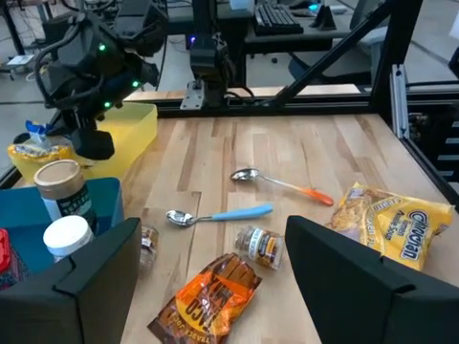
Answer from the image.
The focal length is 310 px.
**Question:** How far left or right of the fingertips is the orange handle?
**Answer:** 19.6 cm right

**Question:** How far is the snack packet @ (195,319) from the tool's pointing line, up or down, in the wrist camera image?
**Answer:** 19.9 cm down

**Question:** What is the projected distance from the fingertips to the snack packet @ (195,319) along the approach direction?
**Answer:** 15.7 cm

**Question:** gripper to the blue-handled spoon: go left or go right?
**Answer:** Left

**Question:** What is the forward (approach-axis) distance from the jaw tips to the orange handle?
**Answer:** 33.3 cm

